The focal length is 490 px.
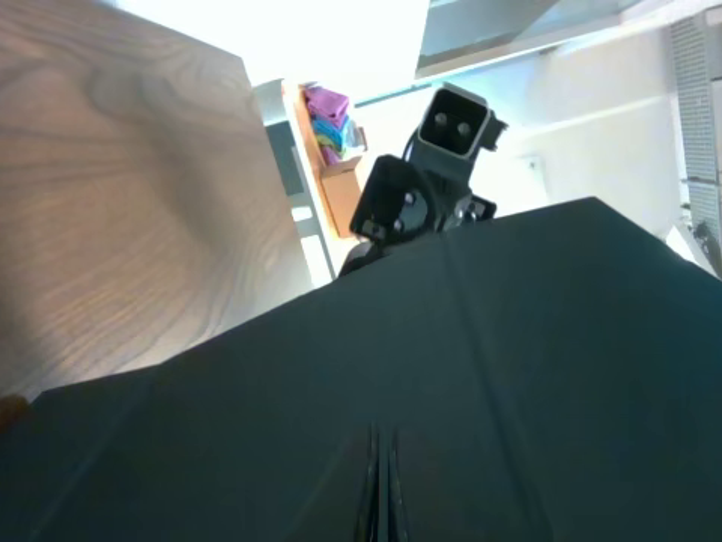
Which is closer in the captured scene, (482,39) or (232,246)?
(232,246)

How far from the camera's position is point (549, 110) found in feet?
10.147

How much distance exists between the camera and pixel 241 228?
715mm

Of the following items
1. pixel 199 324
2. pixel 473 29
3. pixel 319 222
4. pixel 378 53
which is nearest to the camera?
pixel 199 324

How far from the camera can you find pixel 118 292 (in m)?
0.409

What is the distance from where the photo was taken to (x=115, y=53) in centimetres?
49.3

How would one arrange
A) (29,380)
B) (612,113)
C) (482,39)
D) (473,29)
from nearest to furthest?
(29,380)
(473,29)
(482,39)
(612,113)

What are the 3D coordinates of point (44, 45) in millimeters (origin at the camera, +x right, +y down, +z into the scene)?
(-250, -178, 394)

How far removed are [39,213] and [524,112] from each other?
3196 millimetres

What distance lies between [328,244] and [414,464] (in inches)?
49.81

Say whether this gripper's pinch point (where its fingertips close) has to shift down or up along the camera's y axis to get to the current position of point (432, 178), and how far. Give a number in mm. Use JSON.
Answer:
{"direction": "up", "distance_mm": 102}

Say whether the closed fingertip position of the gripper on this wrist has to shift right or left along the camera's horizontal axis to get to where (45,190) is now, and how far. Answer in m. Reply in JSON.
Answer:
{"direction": "left", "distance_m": 0.228}

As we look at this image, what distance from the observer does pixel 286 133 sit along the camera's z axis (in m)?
1.255

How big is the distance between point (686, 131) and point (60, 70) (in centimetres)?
345.8

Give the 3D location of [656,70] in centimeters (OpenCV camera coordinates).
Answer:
(185.5, -125.9, 296.3)

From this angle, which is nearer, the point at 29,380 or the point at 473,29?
the point at 29,380

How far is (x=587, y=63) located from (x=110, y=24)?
318.4 cm

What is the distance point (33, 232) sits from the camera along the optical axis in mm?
337

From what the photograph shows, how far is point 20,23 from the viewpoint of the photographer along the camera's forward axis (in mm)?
374

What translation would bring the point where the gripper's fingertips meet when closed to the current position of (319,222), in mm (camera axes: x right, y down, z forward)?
(-111, -164, 1216)

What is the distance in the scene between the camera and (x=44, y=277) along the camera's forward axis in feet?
1.107

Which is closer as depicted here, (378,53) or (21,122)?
(21,122)

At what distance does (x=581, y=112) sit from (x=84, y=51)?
3.226 meters

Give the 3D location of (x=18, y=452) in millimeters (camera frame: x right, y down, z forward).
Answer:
(-171, 91, 250)

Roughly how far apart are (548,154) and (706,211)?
101.1 cm

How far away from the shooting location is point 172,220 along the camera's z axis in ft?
1.722

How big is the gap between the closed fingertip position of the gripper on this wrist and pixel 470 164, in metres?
0.302
